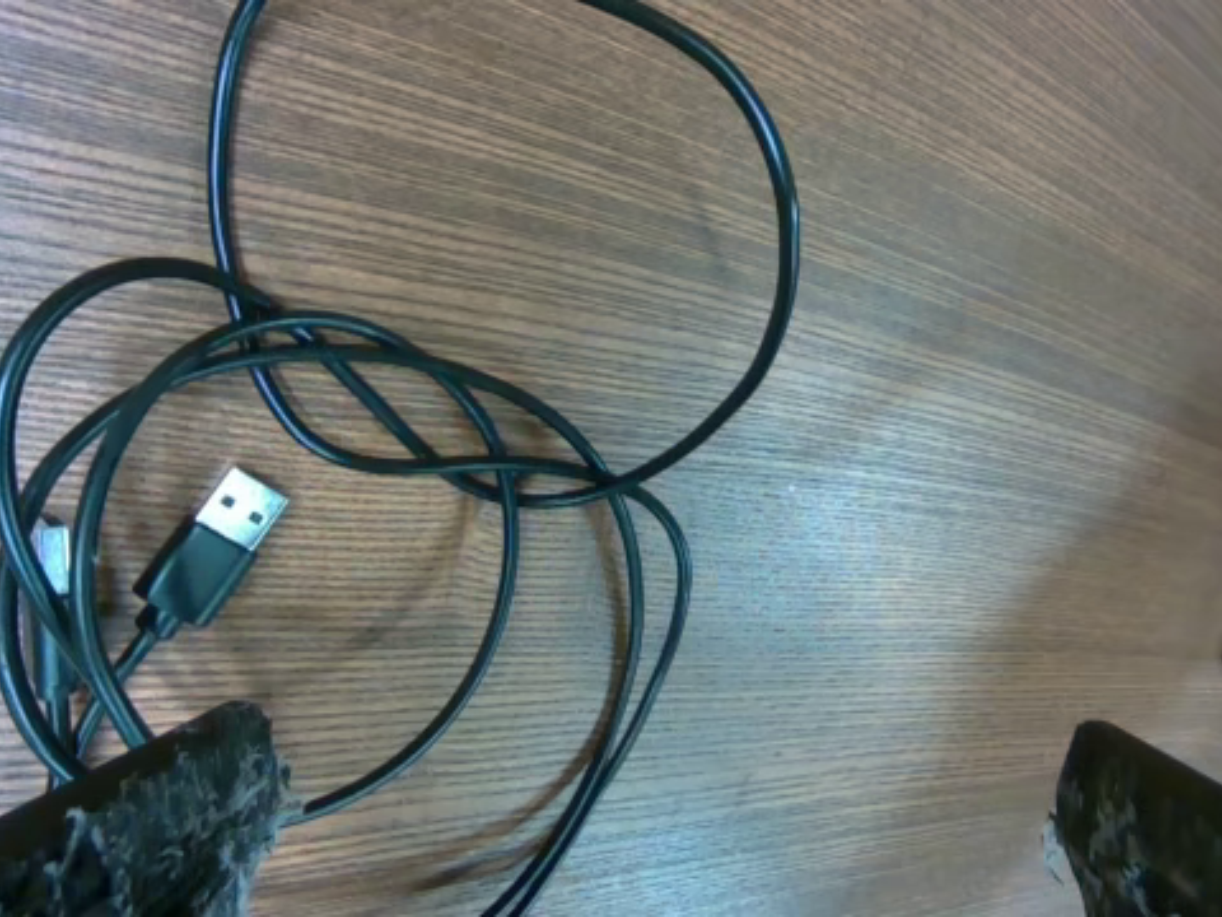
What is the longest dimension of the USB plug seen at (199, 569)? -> Approximately 0.03 metres.
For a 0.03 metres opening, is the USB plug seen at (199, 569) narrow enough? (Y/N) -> Y
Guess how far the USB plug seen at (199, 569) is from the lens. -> I'd say 0.16 metres.
